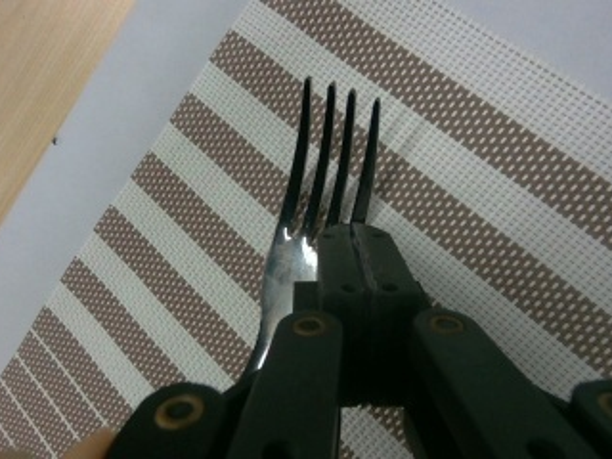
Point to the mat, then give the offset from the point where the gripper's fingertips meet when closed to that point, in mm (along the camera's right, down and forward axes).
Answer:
(523, 192), offset (47, -18, -1)

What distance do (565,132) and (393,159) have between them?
4.6 centimetres

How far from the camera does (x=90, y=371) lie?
14.4cm

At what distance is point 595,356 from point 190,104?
142 mm

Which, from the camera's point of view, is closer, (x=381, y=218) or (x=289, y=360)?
(x=289, y=360)

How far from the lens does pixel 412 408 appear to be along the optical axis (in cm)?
7.1

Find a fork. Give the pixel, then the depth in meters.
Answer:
(318, 173), 0.124 meters

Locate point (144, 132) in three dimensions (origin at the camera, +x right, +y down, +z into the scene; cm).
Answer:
(-5.6, -3.3, 14.4)

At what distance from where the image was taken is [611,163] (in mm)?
105

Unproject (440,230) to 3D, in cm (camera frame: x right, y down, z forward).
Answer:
(3.9, 0.0, 11.8)

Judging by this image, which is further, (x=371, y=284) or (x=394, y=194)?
(x=394, y=194)

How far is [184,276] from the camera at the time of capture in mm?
134

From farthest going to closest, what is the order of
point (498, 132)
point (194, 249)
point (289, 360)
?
1. point (194, 249)
2. point (498, 132)
3. point (289, 360)

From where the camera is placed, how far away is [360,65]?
0.128m

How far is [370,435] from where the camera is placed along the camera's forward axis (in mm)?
109

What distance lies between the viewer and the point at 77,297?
0.147m

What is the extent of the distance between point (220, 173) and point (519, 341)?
10.1 centimetres

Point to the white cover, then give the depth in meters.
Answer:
[37, 220], 0.157 meters

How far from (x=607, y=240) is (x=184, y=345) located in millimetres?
124

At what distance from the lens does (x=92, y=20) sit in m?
0.175
